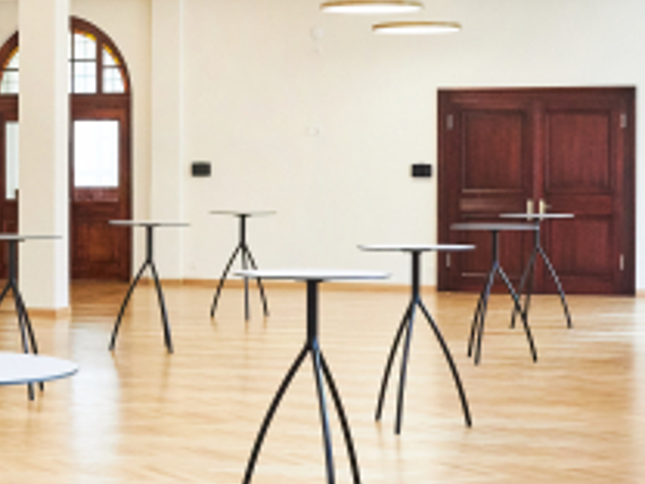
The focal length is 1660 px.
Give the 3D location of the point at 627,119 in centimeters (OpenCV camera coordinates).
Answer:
(295, -122, 1710)

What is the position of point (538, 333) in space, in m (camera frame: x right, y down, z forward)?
(1.59, 0.68, 13.14)

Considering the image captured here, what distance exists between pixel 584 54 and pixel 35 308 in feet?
20.8

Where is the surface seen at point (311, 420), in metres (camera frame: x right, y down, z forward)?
(-0.06, 0.86, 8.25)

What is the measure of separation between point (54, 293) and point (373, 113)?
4.78m

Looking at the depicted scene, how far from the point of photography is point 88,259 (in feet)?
60.3

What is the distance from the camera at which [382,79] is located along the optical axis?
1751 centimetres

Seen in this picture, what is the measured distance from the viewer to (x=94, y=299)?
52.1 ft

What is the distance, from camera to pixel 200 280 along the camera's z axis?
17.8m

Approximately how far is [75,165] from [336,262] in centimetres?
307

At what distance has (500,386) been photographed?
9.81 m

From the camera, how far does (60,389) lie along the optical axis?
9212 mm

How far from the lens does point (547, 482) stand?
22.4 ft

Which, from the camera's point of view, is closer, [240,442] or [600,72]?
[240,442]

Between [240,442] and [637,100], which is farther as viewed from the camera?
[637,100]

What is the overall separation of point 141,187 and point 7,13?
8.11 ft

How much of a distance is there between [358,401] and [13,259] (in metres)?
2.23

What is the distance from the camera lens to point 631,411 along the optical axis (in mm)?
8962

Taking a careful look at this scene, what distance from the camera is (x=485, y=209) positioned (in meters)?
17.4

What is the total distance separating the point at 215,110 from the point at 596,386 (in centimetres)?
862
